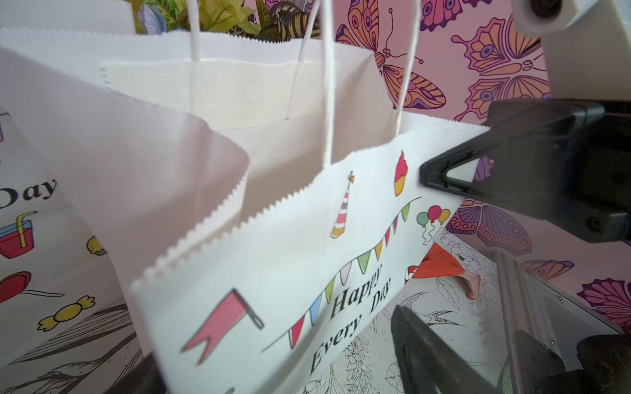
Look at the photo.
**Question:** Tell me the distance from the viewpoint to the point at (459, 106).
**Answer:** Estimated at 46.1 cm.

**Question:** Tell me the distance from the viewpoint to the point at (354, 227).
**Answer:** Estimated at 10.7 cm.

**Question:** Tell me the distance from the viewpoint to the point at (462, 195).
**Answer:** Estimated at 15.7 cm.

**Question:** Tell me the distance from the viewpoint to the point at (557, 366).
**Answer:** Estimated at 35.7 cm.

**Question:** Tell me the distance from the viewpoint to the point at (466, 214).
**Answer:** Estimated at 54.4 cm.

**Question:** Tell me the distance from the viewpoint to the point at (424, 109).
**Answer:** Estimated at 49.8 cm.

